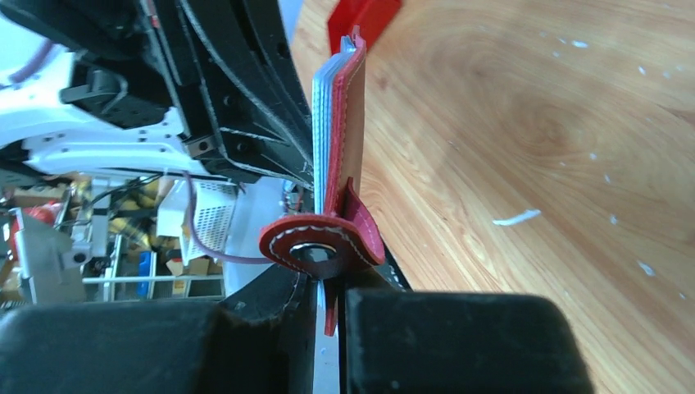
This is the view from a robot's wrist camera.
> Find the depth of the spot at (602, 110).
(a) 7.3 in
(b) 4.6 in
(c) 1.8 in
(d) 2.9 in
(a) 7.3 in
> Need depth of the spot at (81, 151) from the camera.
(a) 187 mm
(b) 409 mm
(b) 409 mm
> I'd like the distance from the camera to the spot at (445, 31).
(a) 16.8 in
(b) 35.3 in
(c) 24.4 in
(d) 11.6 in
(d) 11.6 in
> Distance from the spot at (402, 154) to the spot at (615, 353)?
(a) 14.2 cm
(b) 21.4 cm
(b) 21.4 cm
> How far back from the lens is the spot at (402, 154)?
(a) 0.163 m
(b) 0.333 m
(b) 0.333 m
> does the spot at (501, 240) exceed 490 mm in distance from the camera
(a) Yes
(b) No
(b) No
